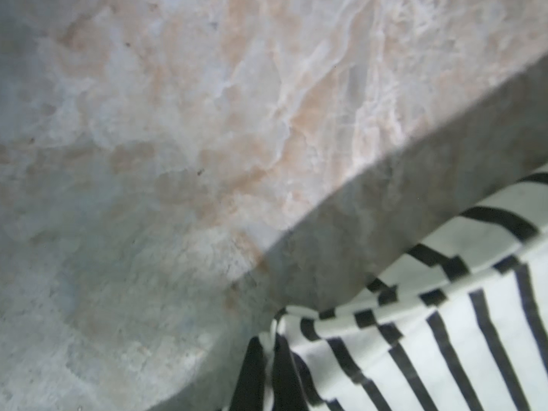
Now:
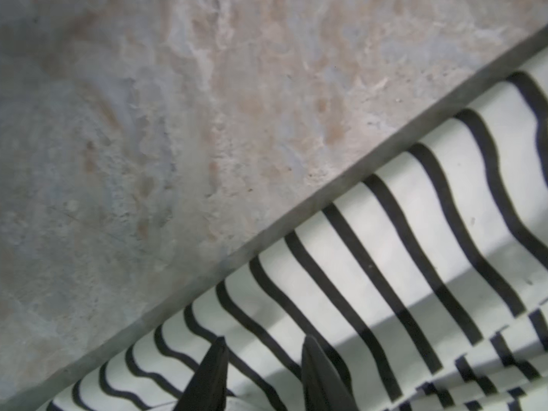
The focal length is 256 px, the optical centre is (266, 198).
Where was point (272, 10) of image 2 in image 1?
[443, 178]
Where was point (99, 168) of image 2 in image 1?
[240, 305]
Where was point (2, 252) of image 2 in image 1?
[120, 377]
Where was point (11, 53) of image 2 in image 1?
[168, 200]
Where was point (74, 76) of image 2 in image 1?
[232, 224]
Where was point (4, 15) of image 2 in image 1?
[167, 166]
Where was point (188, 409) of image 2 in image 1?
on the gripper
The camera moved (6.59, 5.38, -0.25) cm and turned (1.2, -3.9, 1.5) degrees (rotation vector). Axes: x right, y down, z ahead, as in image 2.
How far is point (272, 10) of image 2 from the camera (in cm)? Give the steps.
Match in image 1: (443, 178)
Lens distortion: small, but non-square pixels can throw off triangulation
Depth by eye ≈ 8.8 cm
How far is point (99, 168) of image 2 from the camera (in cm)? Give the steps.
Match in image 1: (240, 305)
Lens distortion: small, but non-square pixels can throw off triangulation
Depth by eye ≈ 10.4 cm
